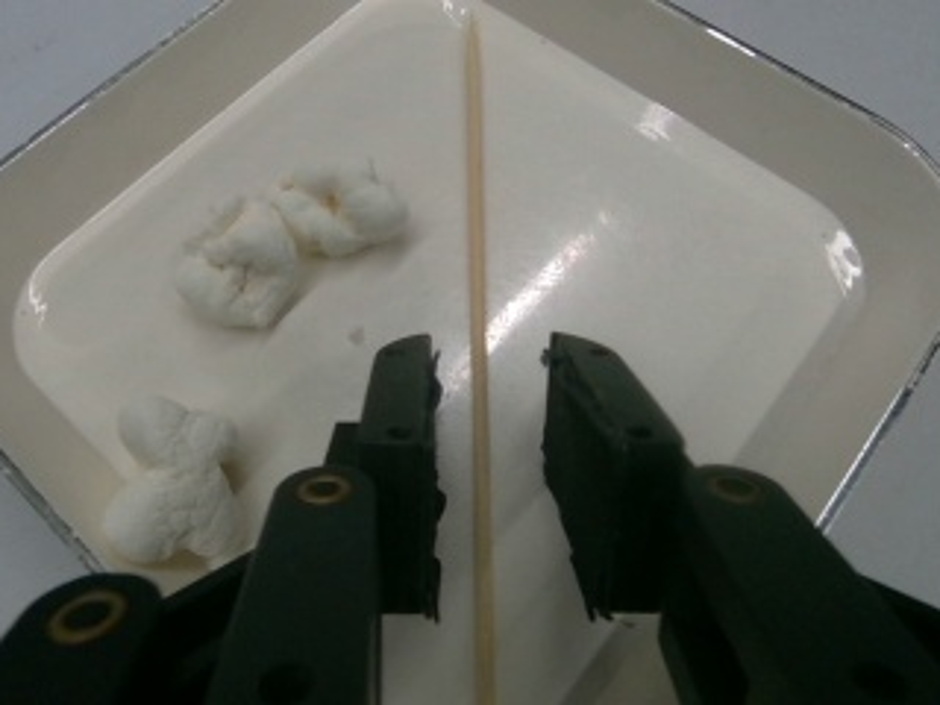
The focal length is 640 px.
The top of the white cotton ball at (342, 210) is 0.7 inches above the tabletop.
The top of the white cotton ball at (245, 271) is 0.7 inches above the tabletop.
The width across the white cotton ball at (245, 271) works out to 0.9 inches.
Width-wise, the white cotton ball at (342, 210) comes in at 0.6 inches.
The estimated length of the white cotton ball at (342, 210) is 0.9 inches.
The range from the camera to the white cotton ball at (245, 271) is 4.7 inches.
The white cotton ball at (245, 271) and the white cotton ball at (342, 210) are 0.8 inches apart.
